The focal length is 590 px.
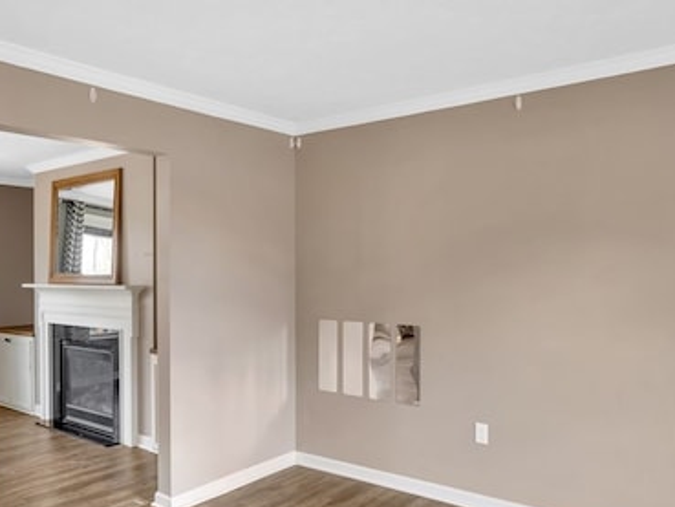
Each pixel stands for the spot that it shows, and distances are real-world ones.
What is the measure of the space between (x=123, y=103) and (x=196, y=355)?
1.59m

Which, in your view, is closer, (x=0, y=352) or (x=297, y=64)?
(x=297, y=64)

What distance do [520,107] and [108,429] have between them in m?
4.00

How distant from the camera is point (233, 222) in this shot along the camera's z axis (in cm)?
395

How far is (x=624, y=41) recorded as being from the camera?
10.1 feet

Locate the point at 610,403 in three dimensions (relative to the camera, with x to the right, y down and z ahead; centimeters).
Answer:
(141, 80, 335)

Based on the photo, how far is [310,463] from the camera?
4379 mm

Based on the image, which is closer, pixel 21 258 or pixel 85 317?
pixel 85 317

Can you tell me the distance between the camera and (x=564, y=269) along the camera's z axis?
3487 millimetres

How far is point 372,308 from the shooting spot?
4118 mm

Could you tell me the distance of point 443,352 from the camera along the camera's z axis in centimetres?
384

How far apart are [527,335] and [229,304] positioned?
1.83m

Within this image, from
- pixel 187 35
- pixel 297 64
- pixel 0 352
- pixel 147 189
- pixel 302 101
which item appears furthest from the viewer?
pixel 0 352

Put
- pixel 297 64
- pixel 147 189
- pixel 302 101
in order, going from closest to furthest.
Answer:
1. pixel 297 64
2. pixel 302 101
3. pixel 147 189

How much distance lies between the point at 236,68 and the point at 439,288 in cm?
183

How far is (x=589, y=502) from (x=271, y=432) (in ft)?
6.62

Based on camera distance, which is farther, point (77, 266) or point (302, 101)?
point (77, 266)

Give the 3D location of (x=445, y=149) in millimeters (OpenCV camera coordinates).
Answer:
(651, -648, 3870)

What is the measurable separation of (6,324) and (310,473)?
4.39m

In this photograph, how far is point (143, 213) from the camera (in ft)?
15.2

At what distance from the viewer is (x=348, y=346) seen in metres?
4.22

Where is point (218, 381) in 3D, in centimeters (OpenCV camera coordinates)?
(-79, 85, 381)

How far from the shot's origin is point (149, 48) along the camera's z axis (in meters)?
2.80
